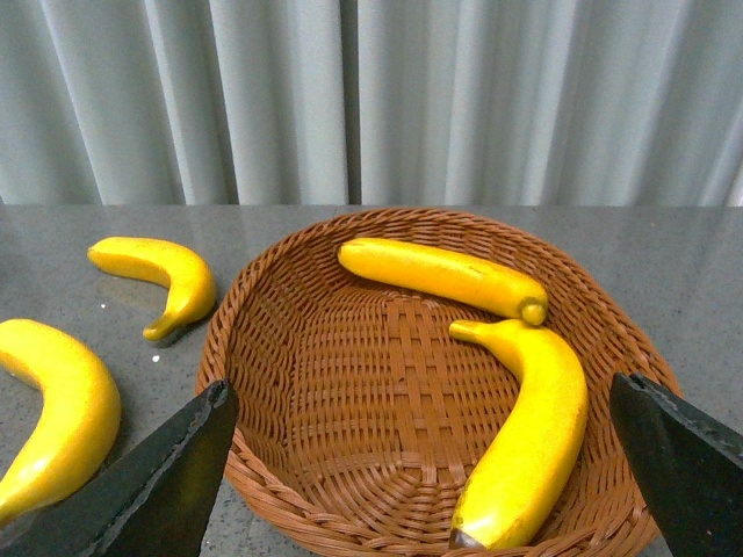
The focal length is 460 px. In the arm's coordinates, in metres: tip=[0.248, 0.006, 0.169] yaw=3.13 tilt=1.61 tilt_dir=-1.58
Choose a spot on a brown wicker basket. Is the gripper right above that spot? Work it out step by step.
Brown wicker basket: at (369, 412)
Where the gripper would land: below the image
Gap right in the image: about -0.013 m
Gap up in the image: about 0.146 m
Image right, in the arm's axes = (cos(yaw), sin(yaw)) = (cos(3.13), sin(3.13)) = (-1.000, 0.012)
Image up, in the arm's axes = (-sin(yaw), cos(yaw)) = (-0.012, -1.000)
Move = gap right * image right + gap up * image up = -0.013 * (-1.000, 0.012) + 0.146 * (-0.012, -1.000) = (0.011, -0.146) m
Goal = tip + move = (0.248, 0.006) + (0.011, -0.146) = (0.259, -0.140) m
Distance to move = sqrt(0.011^2 + (-0.146)^2) = 0.146 m
Lined up (within 0.02 m)? 0.146 >= 0.02, so no
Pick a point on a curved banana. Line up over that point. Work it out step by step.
Curved banana: at (71, 441)
Where the gripper would land: below the image
Gap right in the image: about -0.173 m
Gap up in the image: about 0.101 m
Image right, in the arm's axes = (cos(yaw), sin(yaw)) = (cos(3.13), sin(3.13)) = (-1.000, 0.012)
Image up, in the arm's axes = (-sin(yaw), cos(yaw)) = (-0.012, -1.000)
Move = gap right * image right + gap up * image up = -0.173 * (-1.000, 0.012) + 0.101 * (-0.012, -1.000) = (0.172, -0.103) m
Goal = tip + move = (0.248, 0.006) + (0.172, -0.103) = (0.420, -0.097) m
Distance to move = sqrt(0.172^2 + (-0.103)^2) = 0.200 m
Lined up before the move (within 0.02 m)? 0.200 >= 0.02, so no
